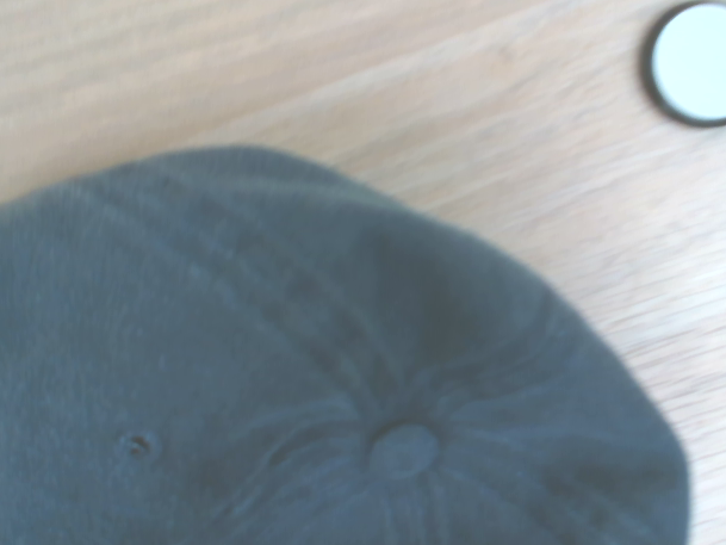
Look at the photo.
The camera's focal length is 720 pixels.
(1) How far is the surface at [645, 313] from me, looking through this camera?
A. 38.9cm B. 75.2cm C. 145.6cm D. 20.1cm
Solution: D
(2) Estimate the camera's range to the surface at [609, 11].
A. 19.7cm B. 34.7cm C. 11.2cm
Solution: A
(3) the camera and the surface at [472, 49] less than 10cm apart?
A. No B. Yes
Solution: A
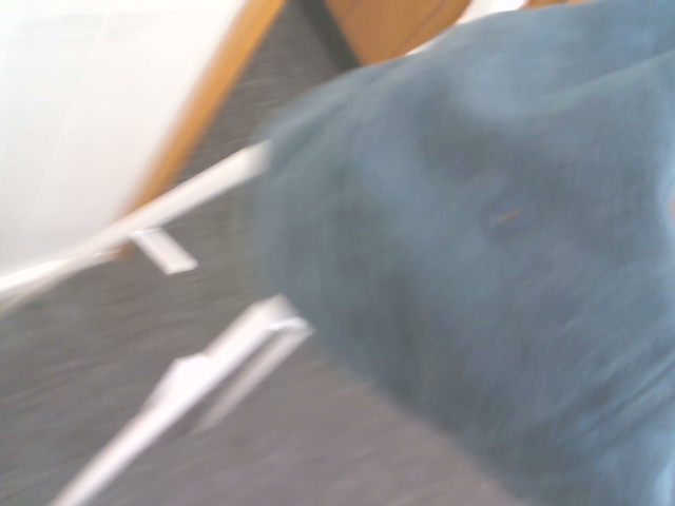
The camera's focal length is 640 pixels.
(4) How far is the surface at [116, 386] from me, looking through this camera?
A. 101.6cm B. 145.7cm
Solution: B
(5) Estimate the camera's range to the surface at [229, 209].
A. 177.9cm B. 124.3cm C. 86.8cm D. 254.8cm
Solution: A
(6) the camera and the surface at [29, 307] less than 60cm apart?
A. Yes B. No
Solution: B
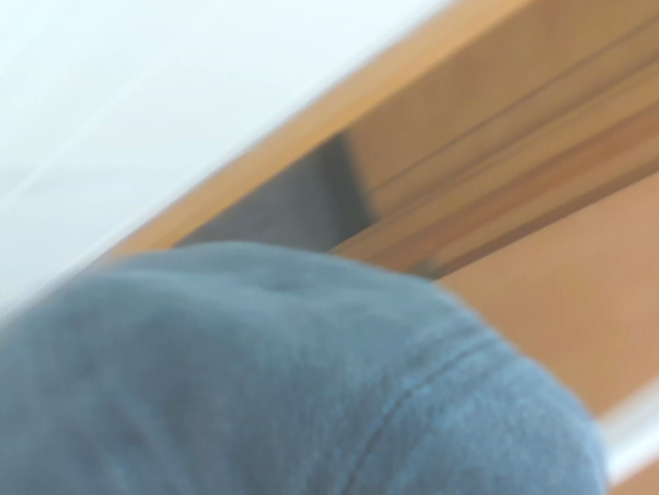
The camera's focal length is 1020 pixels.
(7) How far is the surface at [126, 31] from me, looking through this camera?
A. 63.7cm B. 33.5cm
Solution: A
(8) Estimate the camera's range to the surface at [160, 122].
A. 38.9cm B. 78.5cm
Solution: B
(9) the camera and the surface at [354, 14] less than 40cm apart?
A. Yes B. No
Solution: B
